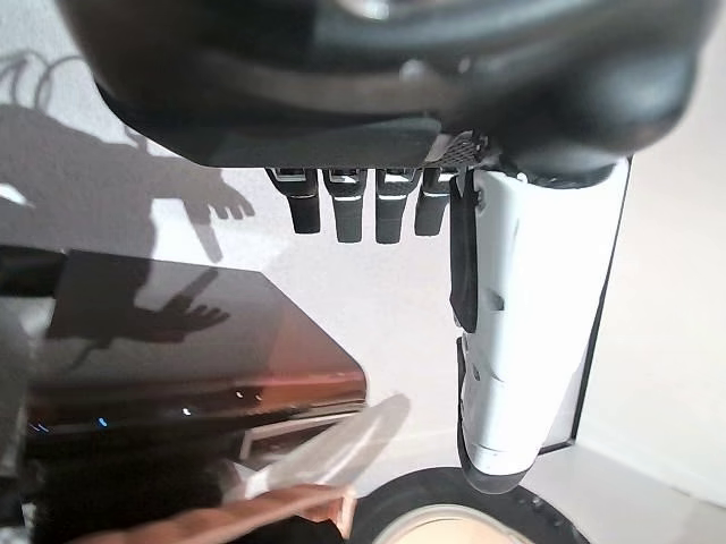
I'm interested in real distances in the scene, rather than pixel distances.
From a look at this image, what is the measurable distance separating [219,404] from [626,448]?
5.339 ft

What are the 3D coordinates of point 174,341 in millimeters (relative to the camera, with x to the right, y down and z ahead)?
(-185, 68, 343)

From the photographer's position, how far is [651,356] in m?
1.341

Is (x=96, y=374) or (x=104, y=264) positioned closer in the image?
(x=96, y=374)

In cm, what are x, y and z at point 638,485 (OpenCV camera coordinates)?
(89.8, 73.1, 123.4)

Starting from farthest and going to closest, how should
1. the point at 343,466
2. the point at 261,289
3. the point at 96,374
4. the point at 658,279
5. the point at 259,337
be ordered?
1. the point at 658,279
2. the point at 343,466
3. the point at 261,289
4. the point at 259,337
5. the point at 96,374

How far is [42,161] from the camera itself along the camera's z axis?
467 mm

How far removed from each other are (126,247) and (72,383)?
341 mm

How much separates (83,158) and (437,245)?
71.7 cm

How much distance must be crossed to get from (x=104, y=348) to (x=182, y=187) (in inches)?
13.45

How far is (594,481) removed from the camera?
1241mm

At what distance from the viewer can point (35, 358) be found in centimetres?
26.1

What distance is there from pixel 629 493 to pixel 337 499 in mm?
1319

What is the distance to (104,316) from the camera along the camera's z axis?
34.8 centimetres

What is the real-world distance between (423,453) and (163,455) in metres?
0.852

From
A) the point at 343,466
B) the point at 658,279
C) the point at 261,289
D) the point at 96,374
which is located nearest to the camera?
the point at 96,374

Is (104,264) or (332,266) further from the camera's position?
(332,266)

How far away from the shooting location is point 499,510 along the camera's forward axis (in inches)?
20.90

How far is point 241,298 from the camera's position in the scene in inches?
19.93

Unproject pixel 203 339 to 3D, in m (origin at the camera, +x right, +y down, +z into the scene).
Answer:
(-0.168, 0.070, 0.366)

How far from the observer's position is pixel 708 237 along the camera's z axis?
1204mm

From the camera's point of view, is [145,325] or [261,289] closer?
[145,325]

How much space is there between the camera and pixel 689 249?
4.111 feet
